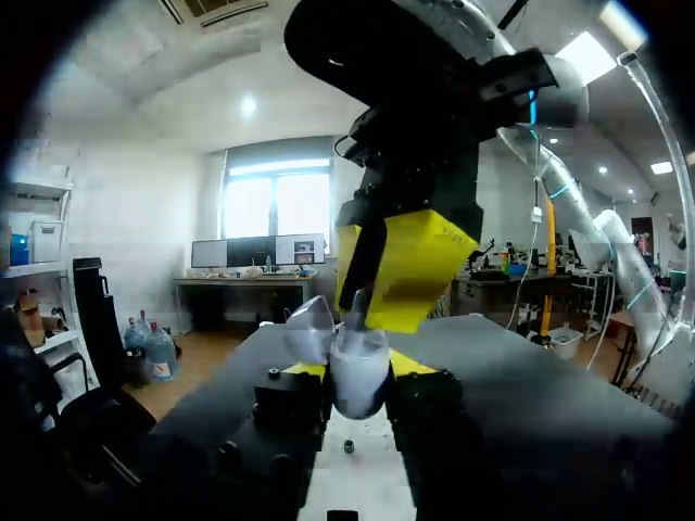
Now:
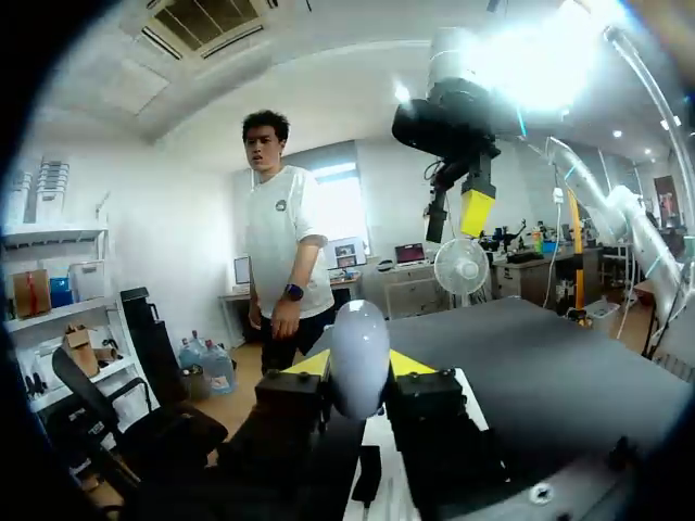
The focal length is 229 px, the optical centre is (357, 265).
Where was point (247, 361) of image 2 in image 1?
[193, 351]
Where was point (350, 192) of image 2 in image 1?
[319, 188]
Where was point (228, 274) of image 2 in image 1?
[185, 256]
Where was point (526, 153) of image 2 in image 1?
[507, 171]
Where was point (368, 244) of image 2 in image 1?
[329, 243]
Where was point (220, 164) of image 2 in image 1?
[197, 141]
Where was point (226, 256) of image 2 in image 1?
[186, 237]
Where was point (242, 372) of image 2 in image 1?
[186, 362]
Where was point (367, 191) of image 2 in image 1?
[336, 190]
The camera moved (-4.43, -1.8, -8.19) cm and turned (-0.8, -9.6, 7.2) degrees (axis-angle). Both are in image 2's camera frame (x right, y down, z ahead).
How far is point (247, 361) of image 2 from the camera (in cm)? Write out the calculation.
In image 1: (193, 351)
Lens distortion: too large to triangulate
Estimated depth ≈ 215.2 cm
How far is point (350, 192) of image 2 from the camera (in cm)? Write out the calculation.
In image 1: (319, 188)
Lens distortion: small
With the camera's turn undone = (319, 188) rotated by (0.8, 9.6, -7.2) degrees = (348, 189)
Shift in y = 189 - 192 = -3 px, too small to triangulate
Estimated depth ≈ 296.0 cm
